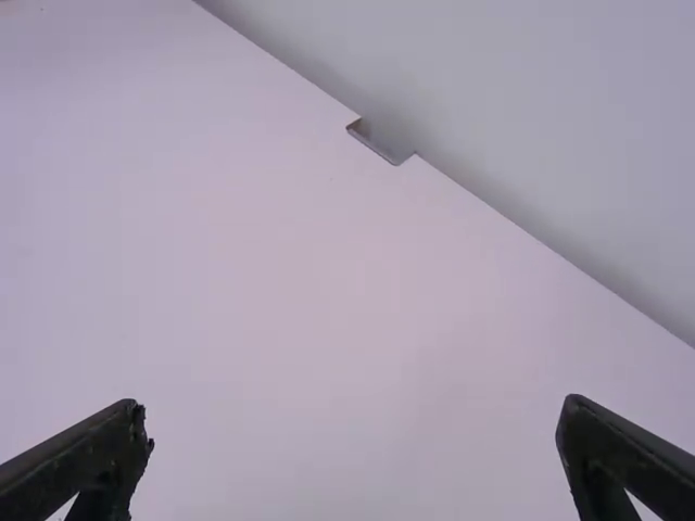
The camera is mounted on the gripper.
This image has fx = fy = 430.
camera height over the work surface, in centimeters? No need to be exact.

25 centimetres

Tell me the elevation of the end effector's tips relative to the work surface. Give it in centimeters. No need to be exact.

15 centimetres

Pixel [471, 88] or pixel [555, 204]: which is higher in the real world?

pixel [471, 88]

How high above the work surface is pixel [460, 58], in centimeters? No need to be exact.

9 centimetres

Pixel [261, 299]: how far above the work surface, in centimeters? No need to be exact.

0 centimetres

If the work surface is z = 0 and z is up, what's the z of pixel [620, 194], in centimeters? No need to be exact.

6 centimetres

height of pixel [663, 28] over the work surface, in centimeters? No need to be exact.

17 centimetres

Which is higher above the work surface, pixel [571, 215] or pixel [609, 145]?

pixel [609, 145]

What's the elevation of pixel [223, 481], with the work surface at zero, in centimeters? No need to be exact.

0 centimetres

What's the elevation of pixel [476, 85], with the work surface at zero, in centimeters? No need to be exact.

8 centimetres

